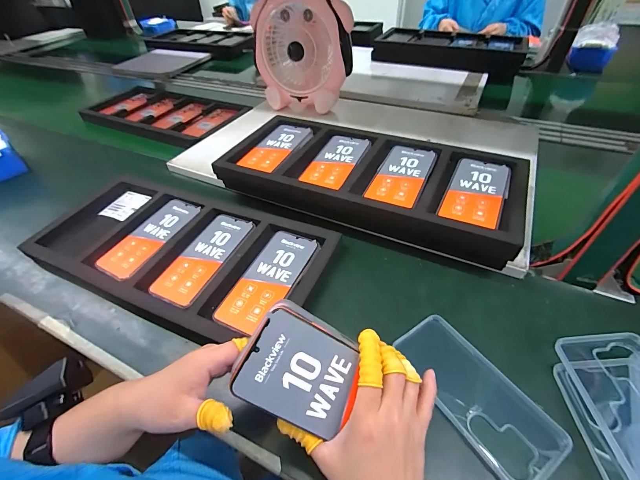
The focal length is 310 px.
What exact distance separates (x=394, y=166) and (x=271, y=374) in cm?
39.5

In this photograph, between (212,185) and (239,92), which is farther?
(239,92)

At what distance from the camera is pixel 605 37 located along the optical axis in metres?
0.938

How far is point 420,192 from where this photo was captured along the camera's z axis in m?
0.468

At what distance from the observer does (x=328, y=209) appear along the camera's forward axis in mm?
494

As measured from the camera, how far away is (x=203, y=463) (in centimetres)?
46.6

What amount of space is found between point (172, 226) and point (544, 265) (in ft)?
1.891

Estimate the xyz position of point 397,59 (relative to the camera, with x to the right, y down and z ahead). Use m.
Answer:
(0.275, -0.637, 1.093)

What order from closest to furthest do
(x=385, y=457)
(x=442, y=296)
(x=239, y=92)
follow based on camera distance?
(x=385, y=457)
(x=442, y=296)
(x=239, y=92)

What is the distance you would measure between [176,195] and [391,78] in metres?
0.813

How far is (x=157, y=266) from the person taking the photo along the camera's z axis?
0.468 m

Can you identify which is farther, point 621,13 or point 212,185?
point 621,13

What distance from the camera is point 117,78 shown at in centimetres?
121.8

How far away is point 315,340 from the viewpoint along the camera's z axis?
0.263 metres

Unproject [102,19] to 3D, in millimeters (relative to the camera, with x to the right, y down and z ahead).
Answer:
(-1227, -1248, 1748)

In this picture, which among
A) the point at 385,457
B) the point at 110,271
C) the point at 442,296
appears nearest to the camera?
the point at 385,457

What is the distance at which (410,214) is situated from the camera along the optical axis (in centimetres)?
42.4

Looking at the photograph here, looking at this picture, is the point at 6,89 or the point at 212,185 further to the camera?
the point at 6,89

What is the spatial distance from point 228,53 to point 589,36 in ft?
4.195

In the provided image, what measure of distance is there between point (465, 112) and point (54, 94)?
156.5cm

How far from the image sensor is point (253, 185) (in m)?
0.537

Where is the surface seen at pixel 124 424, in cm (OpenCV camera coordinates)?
(-16.0, 15.1, 25.4)

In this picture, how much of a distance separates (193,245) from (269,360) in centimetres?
30.5
